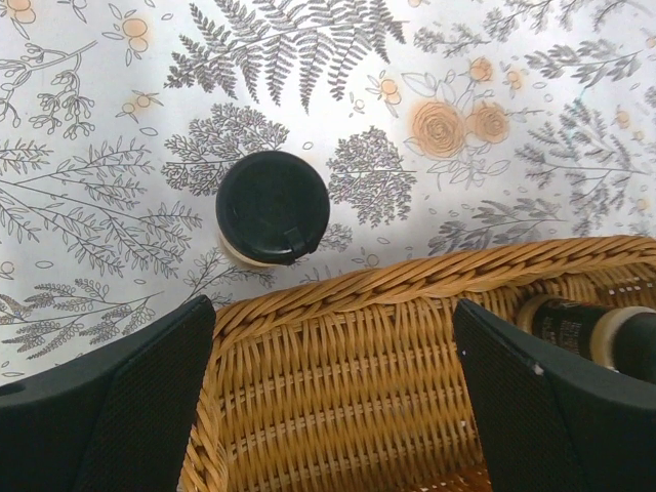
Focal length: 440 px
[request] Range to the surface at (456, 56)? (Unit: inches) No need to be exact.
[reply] 12 in
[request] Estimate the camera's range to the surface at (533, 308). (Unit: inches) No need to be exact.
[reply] 11 in
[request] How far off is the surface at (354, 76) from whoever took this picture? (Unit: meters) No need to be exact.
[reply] 0.28 m
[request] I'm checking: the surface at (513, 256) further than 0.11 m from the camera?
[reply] Yes
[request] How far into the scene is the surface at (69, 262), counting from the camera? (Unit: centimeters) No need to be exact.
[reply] 23 cm
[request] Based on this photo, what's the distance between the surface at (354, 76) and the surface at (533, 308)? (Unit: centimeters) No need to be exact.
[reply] 19 cm
